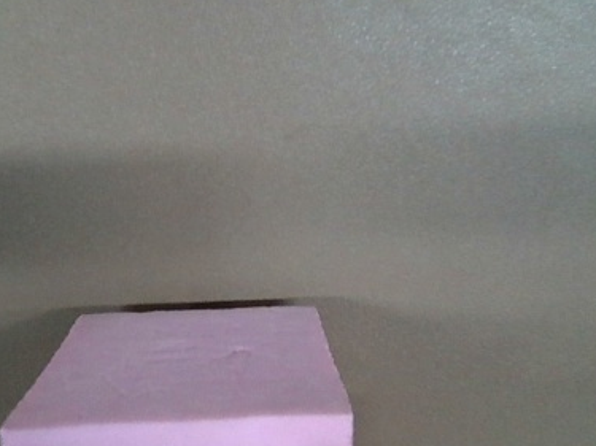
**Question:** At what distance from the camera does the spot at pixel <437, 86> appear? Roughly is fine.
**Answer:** Roughly 173 mm.

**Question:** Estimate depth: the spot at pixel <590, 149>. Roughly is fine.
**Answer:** It's roughly 180 mm from the lens.

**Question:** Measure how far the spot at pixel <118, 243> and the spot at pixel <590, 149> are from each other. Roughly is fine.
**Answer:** Close to 136 mm.

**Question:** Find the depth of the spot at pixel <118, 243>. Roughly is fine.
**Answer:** Its depth is about 173 mm.

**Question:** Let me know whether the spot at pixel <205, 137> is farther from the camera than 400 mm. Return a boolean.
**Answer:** False

